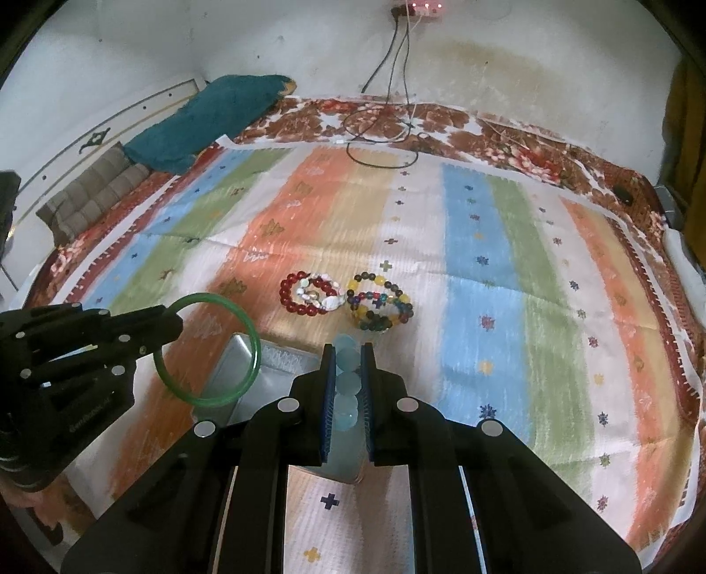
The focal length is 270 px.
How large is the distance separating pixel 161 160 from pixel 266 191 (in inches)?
18.54

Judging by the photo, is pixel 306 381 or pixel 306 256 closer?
pixel 306 381

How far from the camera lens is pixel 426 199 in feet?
1.55

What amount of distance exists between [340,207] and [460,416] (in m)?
0.37

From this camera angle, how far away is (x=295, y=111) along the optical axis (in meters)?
0.79

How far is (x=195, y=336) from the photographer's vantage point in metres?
0.28

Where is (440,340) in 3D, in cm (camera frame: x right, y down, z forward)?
(9.9, 5.8, 29.0)

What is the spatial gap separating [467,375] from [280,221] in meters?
0.36

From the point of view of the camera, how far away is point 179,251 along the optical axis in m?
0.39

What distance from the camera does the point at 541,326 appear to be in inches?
11.67

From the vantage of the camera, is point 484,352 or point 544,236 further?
point 544,236

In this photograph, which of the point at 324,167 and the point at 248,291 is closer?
the point at 248,291

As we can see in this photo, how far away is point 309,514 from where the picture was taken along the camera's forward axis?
0.17m

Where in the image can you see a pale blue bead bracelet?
[349, 384]

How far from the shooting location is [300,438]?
6.8cm

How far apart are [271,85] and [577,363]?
1190 mm

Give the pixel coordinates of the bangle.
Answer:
[249, 326]

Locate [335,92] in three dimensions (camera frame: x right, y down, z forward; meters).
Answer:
(-0.063, -0.749, 0.834)

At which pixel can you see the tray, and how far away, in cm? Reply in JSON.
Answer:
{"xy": [234, 362], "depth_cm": 22.5}

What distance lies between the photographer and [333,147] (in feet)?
2.05
